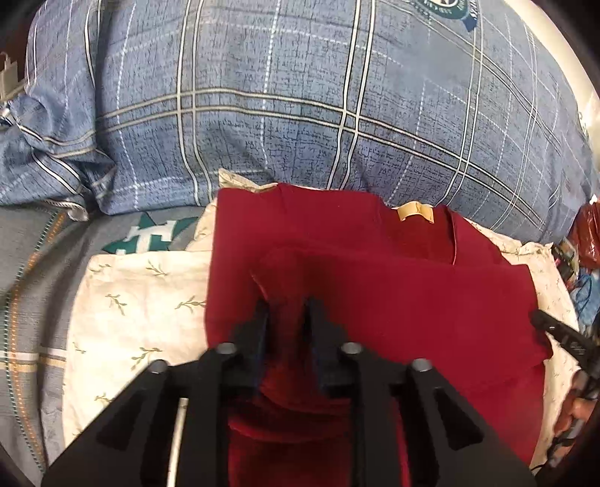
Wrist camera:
Which of pixel (323, 87) and the red shirt at pixel (375, 292) is the camera farther from?
pixel (323, 87)
Which of pixel (311, 205) and pixel (447, 351) is the camera farther from?
pixel (311, 205)
Which of pixel (153, 169) and the big blue plaid pillow at pixel (300, 105) is the camera farther from?
pixel (153, 169)
Which of pixel (261, 201) and pixel (193, 161) is the camera farther from?
pixel (193, 161)
What's the depth to pixel (222, 190), in m?
about 0.15 m
Say how far the red shirt at pixel (375, 292) is from the big blue plaid pillow at pixel (300, 105). I need it in m.
about 0.16 m
I'd like to know the distance between pixel (193, 161) and pixel (447, 351). I need it in m.
about 0.26 m
